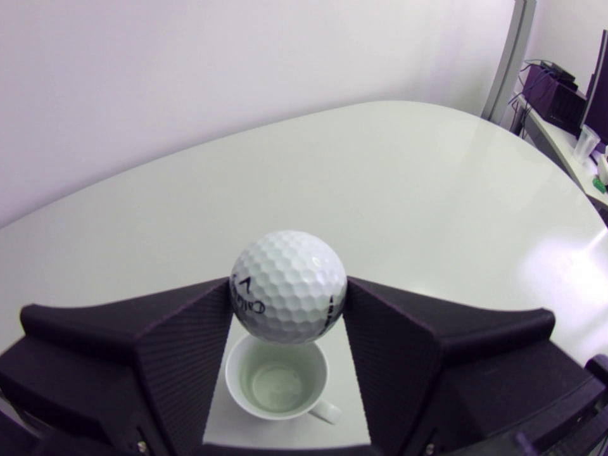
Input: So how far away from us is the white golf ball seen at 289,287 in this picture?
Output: 10.9 cm
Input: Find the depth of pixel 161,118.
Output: 45.9 cm
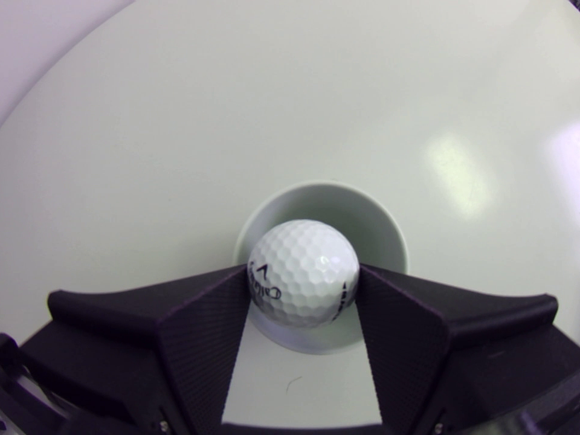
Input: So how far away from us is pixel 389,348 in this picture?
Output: 8.5 cm
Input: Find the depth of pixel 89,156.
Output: 25.0 cm
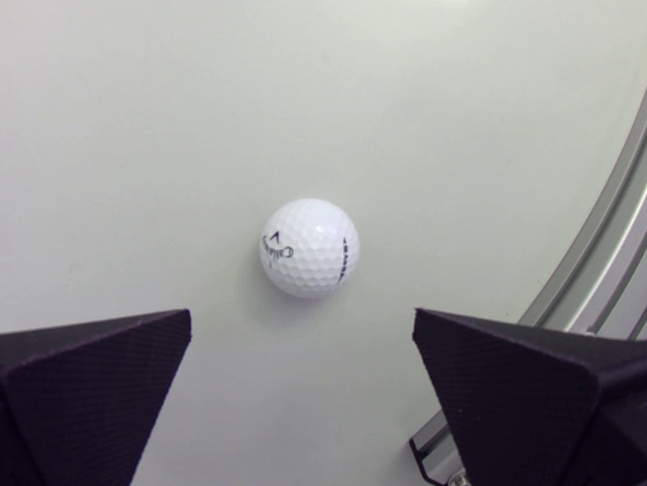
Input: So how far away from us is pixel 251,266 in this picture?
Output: 18.7 cm
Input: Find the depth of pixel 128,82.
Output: 16.8 cm
